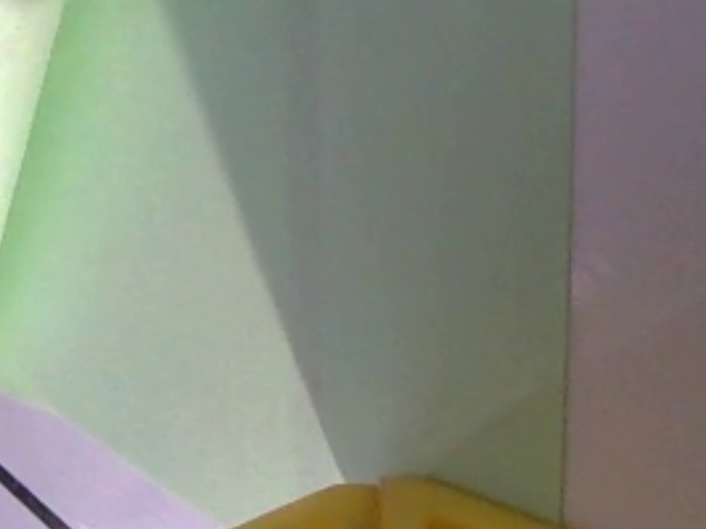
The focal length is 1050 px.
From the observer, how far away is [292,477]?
0.108 metres

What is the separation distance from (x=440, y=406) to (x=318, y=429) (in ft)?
0.059

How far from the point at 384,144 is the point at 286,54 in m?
0.013

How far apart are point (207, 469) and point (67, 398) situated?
3.0 centimetres

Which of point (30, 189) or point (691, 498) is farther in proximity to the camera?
point (30, 189)

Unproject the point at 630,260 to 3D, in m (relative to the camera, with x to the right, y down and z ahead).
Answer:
(0.019, 0.000, 0.071)

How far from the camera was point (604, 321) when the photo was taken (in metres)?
0.074

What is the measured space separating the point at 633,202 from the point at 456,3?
0.019 m

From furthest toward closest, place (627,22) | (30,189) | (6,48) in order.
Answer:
(30,189) > (6,48) > (627,22)

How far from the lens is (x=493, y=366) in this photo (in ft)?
0.273

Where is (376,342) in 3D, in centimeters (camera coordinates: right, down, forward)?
(0.2, 0.7, 9.2)

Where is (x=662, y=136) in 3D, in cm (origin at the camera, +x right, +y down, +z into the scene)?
(2.0, -0.8, 6.6)

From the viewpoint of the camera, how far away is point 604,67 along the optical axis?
67 millimetres

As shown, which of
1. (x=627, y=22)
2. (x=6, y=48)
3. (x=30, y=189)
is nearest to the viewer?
(x=627, y=22)

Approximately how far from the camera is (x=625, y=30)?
6.5cm

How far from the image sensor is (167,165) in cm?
10.7

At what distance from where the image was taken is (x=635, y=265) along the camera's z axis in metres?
0.070

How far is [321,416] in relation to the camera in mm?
102

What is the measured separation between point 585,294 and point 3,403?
0.110m

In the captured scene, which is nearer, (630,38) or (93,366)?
(630,38)

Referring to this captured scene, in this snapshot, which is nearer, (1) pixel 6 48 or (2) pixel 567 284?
(2) pixel 567 284

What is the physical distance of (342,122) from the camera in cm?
8.7
